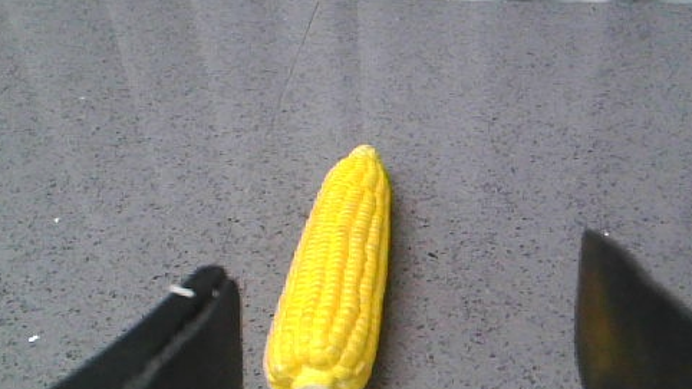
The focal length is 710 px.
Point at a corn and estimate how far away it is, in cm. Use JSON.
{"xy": [322, 343], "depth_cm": 30.4}
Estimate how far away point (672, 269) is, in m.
0.40
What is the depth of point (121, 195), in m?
0.46
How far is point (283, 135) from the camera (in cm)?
51.5
